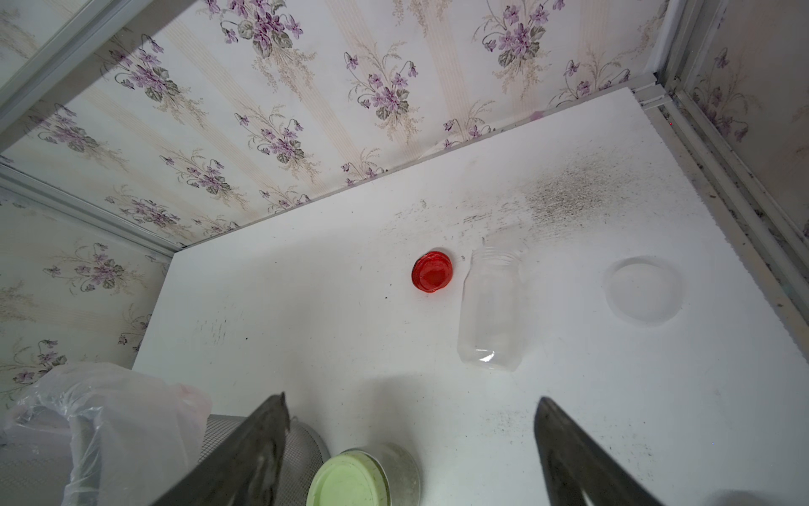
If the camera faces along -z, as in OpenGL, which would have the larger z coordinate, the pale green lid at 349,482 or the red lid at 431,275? the pale green lid
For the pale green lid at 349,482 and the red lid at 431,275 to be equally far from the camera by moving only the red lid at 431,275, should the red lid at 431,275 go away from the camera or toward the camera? toward the camera
